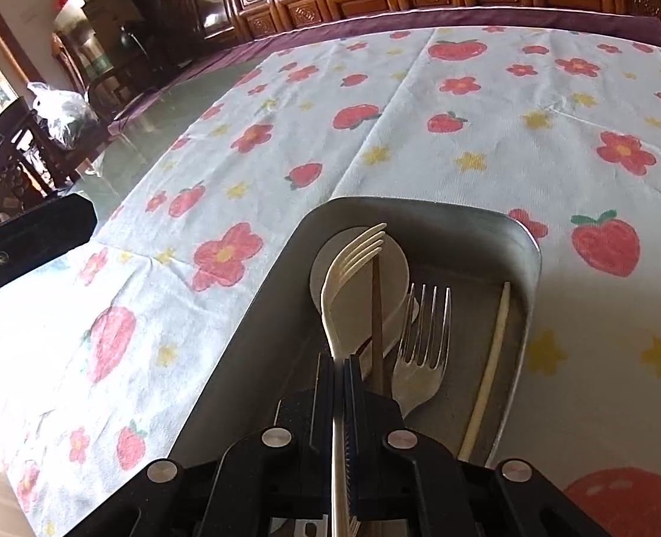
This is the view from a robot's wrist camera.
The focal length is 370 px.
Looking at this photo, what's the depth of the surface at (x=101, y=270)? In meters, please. Depth: 0.357 meters.
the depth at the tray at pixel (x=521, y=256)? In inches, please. The camera is 6.0 inches from the tray at pixel (x=521, y=256).
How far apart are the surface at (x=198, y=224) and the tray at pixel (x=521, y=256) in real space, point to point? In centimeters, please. The distance is about 28.0 centimeters.
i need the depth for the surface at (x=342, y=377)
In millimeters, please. 110 millimeters, roughly.
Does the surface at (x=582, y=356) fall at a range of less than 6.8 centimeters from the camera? No.
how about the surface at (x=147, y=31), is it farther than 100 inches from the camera No.
